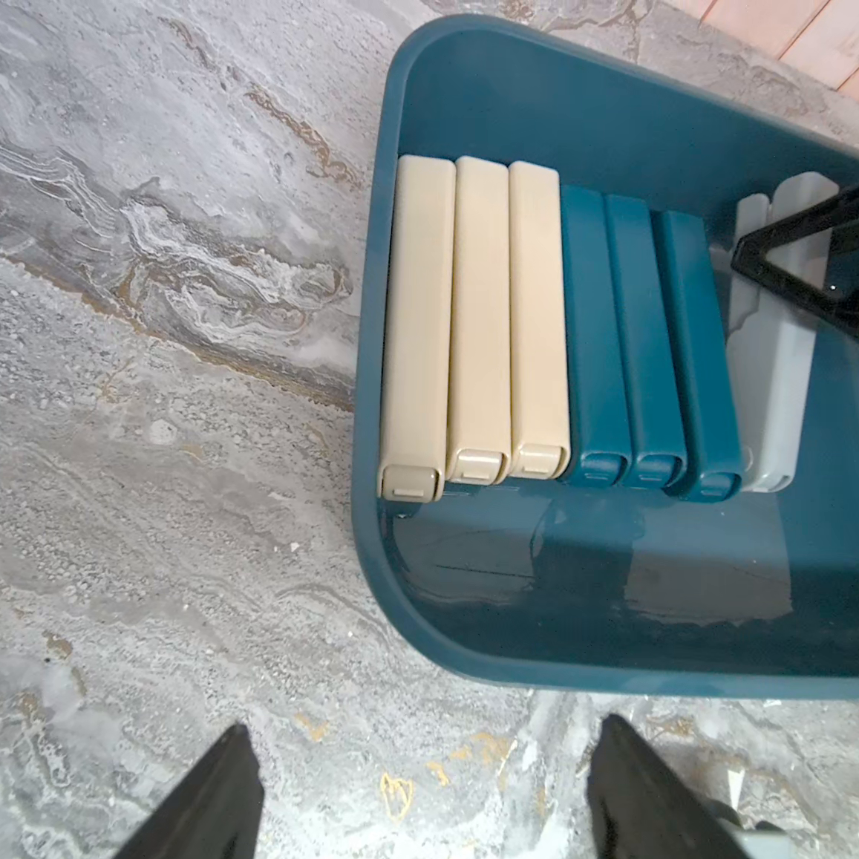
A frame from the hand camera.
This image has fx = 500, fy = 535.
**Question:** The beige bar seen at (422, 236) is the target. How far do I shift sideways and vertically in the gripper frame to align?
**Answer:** 0.3 cm to the left; 6.9 cm up.

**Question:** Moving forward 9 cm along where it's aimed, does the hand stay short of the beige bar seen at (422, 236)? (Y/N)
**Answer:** Y.

